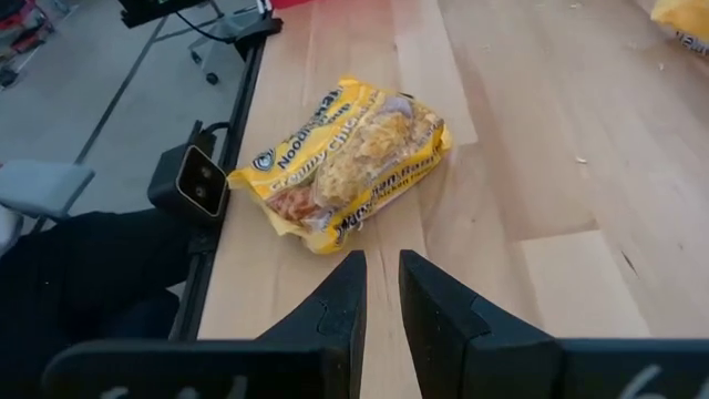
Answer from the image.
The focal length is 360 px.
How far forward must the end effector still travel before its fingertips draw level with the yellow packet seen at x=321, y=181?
112 millimeters

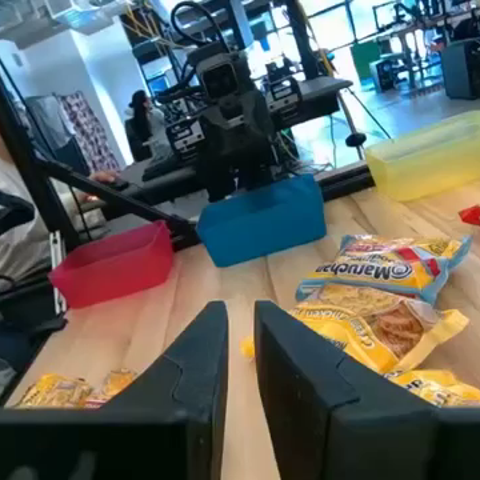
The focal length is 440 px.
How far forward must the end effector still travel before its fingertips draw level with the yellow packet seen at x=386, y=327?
182 millimeters

